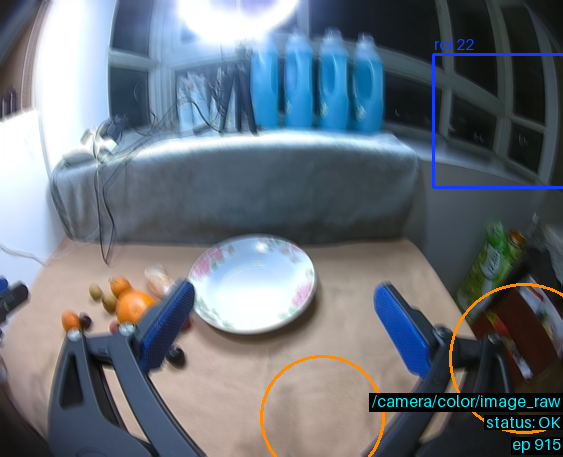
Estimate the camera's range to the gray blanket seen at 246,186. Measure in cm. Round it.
33 cm.
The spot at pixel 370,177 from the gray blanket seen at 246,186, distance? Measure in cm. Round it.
20 cm.
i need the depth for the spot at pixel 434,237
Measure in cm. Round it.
41 cm.
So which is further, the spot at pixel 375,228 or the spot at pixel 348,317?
The spot at pixel 375,228.
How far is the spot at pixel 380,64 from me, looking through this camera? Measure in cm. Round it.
42 cm.
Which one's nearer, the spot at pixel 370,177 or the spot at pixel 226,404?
The spot at pixel 226,404.
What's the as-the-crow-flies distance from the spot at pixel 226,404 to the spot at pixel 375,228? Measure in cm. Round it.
36 cm.
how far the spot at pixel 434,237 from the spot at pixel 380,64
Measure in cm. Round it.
46 cm.
